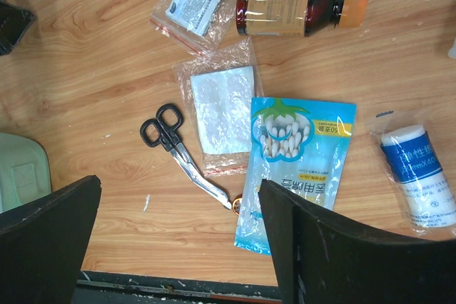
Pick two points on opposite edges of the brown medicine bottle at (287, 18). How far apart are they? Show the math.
True size ≈ 9.8 cm
Edge pixels: (236, 18), (363, 18)
Size in pixels = 363 − 236 = 127 px
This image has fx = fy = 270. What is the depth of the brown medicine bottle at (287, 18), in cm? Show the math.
Depth = focal length × true size ÷ size in pixels = 270 × 9.8 ÷ 127 = 20.8 cm
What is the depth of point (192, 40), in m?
0.293
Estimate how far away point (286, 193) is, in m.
0.112
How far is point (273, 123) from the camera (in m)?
0.268
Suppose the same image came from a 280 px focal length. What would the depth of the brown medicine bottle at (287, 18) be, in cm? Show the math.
Depth = focal length × true size ÷ size in pixels = 280 × 9.8 ÷ 127 = 21.6 cm
